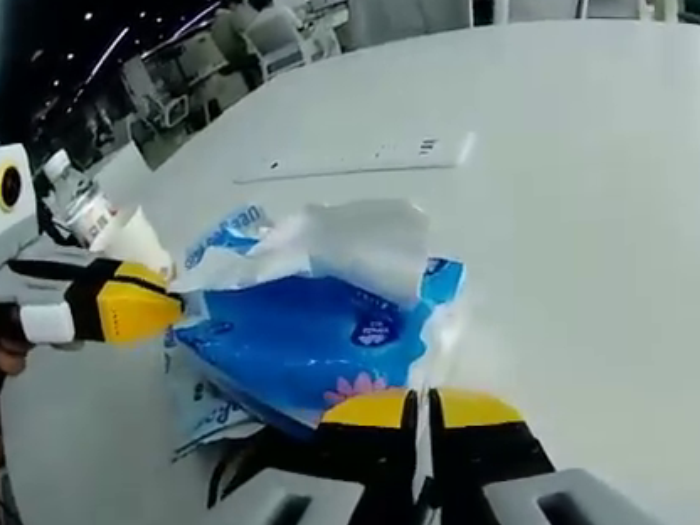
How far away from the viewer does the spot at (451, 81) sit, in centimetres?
about 43.9 cm
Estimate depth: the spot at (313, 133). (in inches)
about 18.7 in
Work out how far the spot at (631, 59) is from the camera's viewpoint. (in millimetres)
about 324 mm
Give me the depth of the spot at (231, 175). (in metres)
about 0.487 m
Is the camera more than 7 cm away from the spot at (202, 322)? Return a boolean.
true
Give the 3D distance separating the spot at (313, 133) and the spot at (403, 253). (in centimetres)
about 38.0 cm
